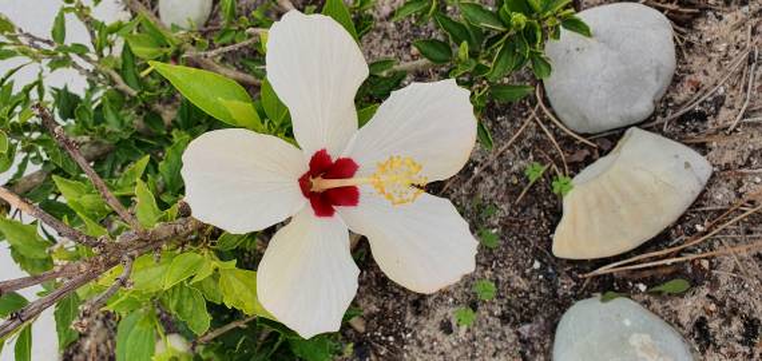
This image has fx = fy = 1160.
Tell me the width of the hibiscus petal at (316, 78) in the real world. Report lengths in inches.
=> 1.4 inches
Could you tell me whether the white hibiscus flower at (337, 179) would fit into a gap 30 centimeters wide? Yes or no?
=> Yes
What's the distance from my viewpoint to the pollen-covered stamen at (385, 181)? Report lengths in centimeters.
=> 43.6 centimeters
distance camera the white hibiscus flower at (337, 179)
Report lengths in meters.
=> 0.447 meters
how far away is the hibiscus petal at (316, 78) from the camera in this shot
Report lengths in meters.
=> 0.426 meters
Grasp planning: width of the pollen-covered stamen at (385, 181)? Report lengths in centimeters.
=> 1.7 centimeters
